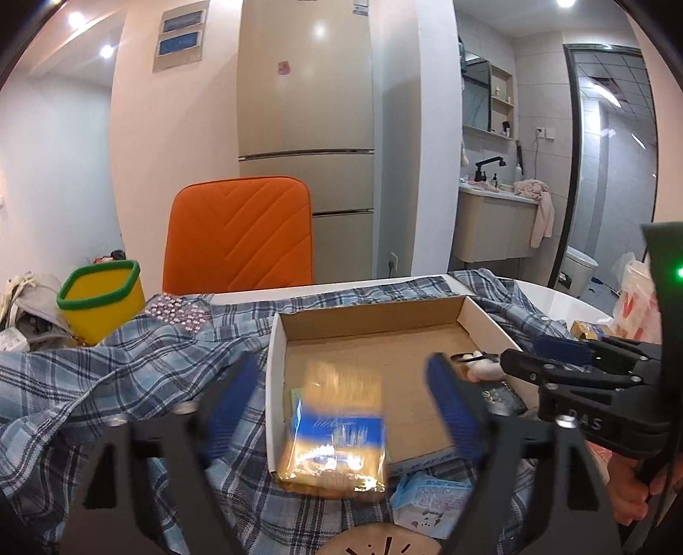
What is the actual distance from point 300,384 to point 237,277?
317mm

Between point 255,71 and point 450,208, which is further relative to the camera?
point 450,208

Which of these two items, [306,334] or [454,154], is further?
[454,154]

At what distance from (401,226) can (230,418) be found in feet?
4.514

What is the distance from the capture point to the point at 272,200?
1.447 feet

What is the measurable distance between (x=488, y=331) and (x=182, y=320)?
389 mm

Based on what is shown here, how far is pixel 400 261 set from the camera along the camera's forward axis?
56.10 inches

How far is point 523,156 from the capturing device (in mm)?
1527

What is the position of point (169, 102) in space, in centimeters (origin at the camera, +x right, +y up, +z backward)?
(-96.3, 103.1, -96.9)

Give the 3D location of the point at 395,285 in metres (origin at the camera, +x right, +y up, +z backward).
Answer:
(0.093, -0.001, -0.438)

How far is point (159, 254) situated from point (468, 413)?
176.5cm

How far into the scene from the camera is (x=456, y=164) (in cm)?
110.7

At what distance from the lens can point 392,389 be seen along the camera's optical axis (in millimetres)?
237

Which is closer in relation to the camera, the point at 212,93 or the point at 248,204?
the point at 248,204

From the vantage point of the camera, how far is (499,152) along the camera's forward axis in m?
1.548

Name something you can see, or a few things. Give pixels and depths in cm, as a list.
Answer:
- orange chair [239,235]: 46.8 cm

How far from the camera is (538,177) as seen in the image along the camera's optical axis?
4.768ft

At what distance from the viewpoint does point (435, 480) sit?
129 mm
